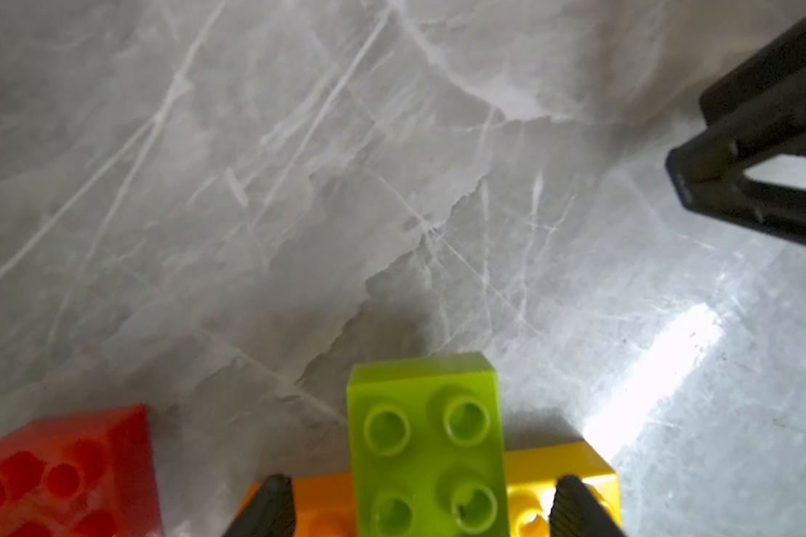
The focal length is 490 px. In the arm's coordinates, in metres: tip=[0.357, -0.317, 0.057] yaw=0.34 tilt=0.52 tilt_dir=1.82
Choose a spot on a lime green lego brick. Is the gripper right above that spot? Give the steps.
Lime green lego brick: at (421, 406)
Going straight down, the gripper lands at: (420, 492)
Gap right in the picture: about 0.000 m
Gap up in the picture: about 0.016 m
Picture right, in the arm's axes = (cos(yaw), sin(yaw)) = (cos(0.34), sin(0.34)) = (0.943, 0.333)
Picture up, in the arm's axes = (-sin(yaw), cos(yaw)) = (-0.333, 0.943)
Move = gap right * picture right + gap up * picture up = 0.000 * (0.943, 0.333) + 0.016 * (-0.333, 0.943) = (-0.005, 0.015) m
Goal = tip + move = (0.357, -0.317) + (-0.005, 0.015) = (0.352, -0.302) m
Distance to move = sqrt((-0.005)^2 + 0.015^2) = 0.016 m
Lined up (within 0.02 m)? 0.016 < 0.02, so yes
